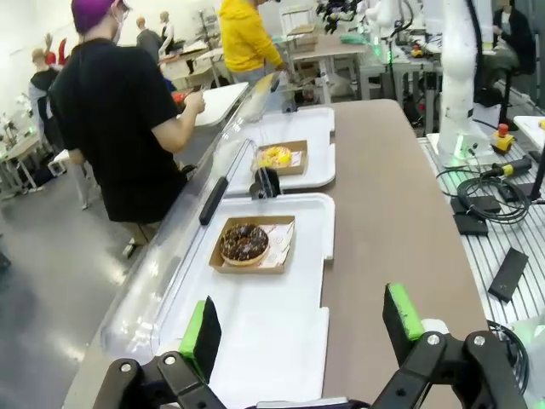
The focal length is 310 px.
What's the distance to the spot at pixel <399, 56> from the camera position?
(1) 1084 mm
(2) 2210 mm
2
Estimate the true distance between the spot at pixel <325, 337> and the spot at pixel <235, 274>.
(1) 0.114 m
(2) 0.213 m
2
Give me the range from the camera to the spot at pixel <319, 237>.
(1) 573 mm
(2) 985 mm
1
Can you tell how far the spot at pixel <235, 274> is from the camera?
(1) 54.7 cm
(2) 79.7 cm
1
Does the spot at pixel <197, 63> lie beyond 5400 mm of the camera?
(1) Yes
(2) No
2
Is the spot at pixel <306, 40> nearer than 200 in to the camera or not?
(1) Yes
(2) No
1
